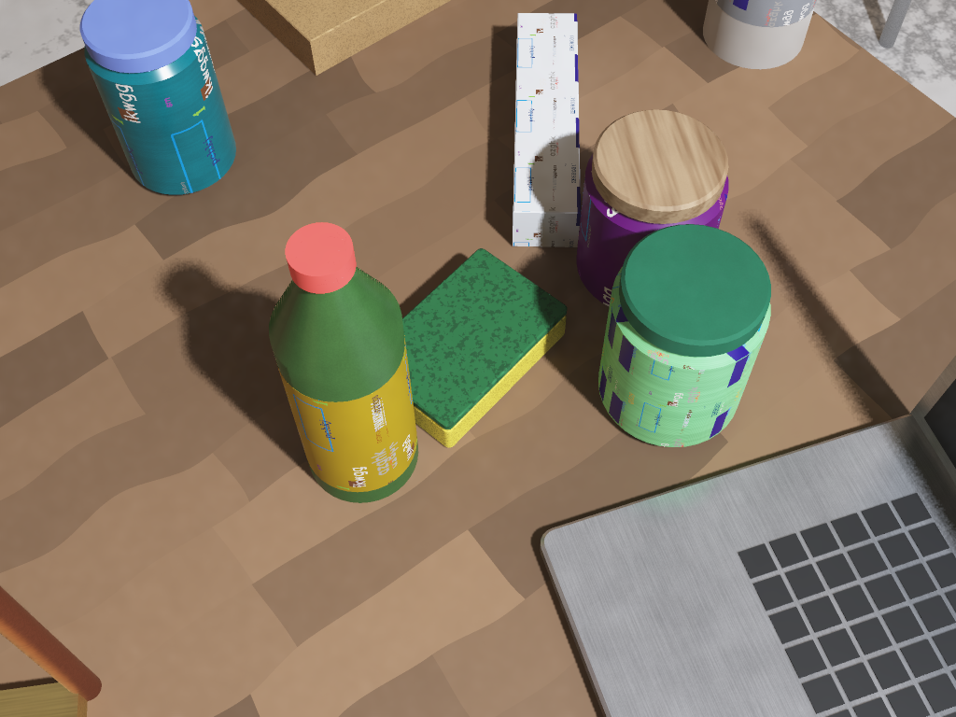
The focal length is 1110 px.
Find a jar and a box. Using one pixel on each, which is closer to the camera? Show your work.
Jar: pixel (646, 189), depth ≈ 62.5 cm
Box: pixel (546, 132), depth ≈ 74.3 cm
Compare the depths: 62.5 < 74.3
Answer: jar
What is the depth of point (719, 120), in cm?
79.6
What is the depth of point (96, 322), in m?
0.71
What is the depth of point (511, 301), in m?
0.68
